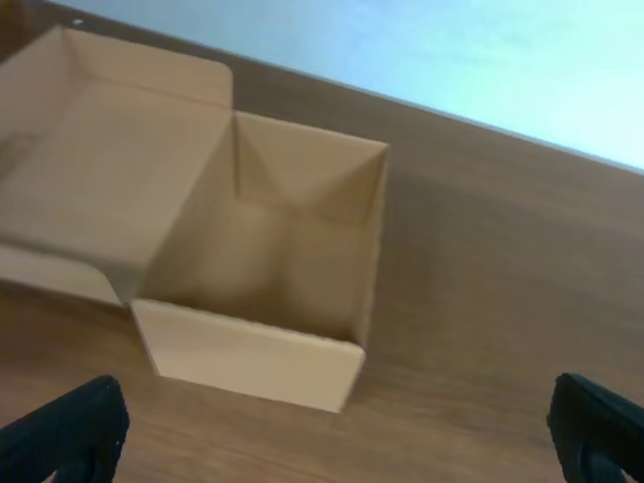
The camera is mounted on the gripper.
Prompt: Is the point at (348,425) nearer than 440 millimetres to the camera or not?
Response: yes

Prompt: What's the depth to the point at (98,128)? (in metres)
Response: Maybe 0.326 metres.

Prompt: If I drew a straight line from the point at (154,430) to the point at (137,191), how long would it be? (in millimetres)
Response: Straight line: 161 millimetres.

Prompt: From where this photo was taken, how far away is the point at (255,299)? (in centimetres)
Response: The point at (255,299) sits about 37.0 centimetres away.

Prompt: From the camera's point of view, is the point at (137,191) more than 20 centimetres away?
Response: yes

